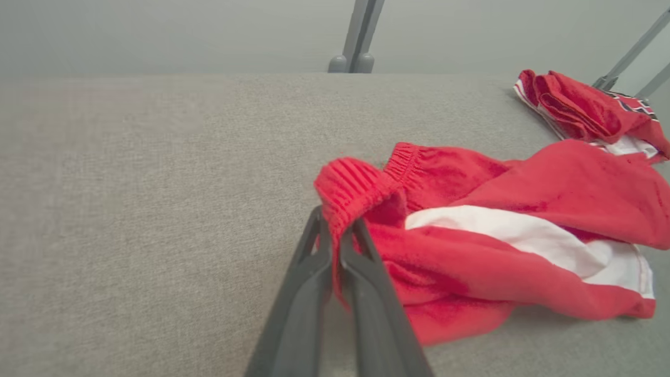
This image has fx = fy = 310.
* **point (96,316) depth:** 0.160 m
* **point (29,123) depth:** 0.236 m
* **point (458,218) depth:** 0.152 m
* **point (500,371) depth:** 0.186 m
* **point (510,84) depth:** 0.465 m
* **point (585,193) depth:** 0.213 m
* **point (29,123)–point (500,371) distance:** 0.380 m
* **point (443,330) observed depth:** 0.148 m
